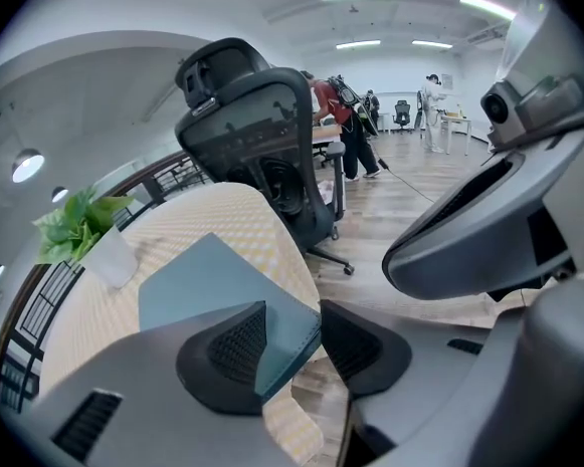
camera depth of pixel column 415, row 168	1.78 m
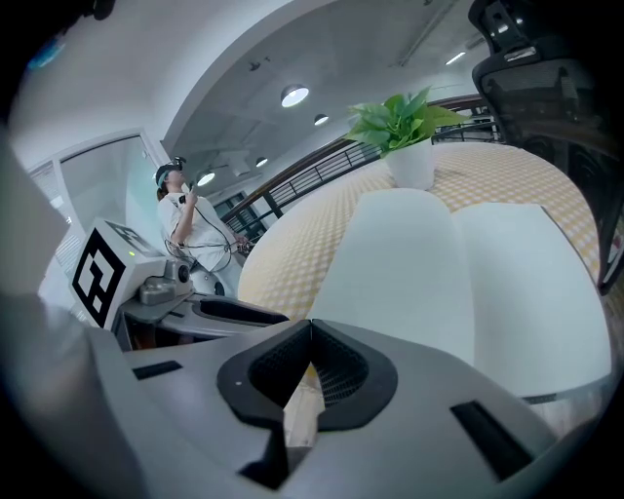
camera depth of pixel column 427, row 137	0.18 m
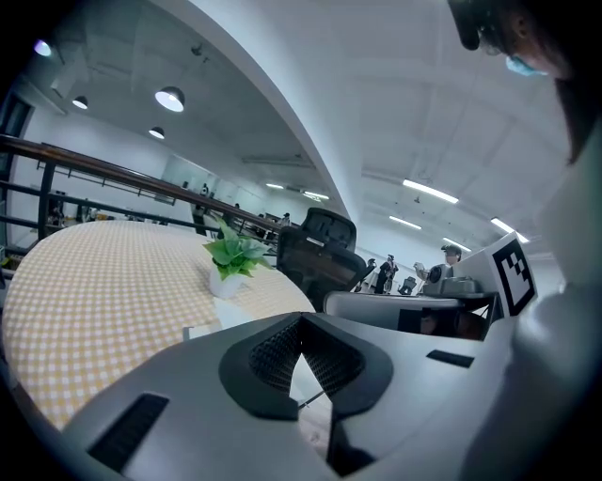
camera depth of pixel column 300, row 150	3.48 m
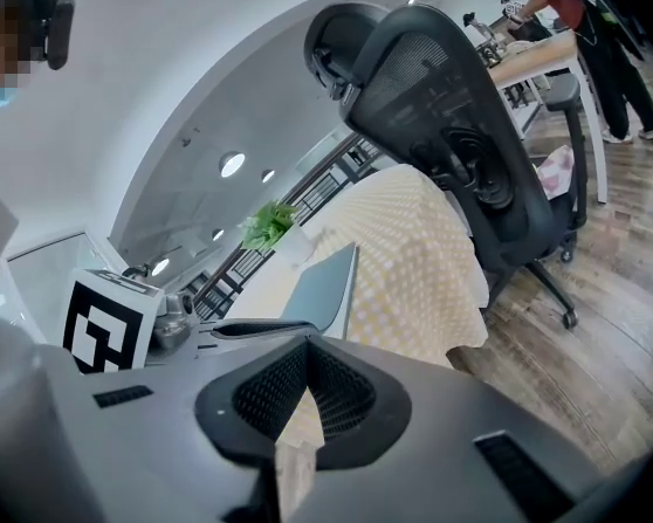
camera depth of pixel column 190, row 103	0.82 m
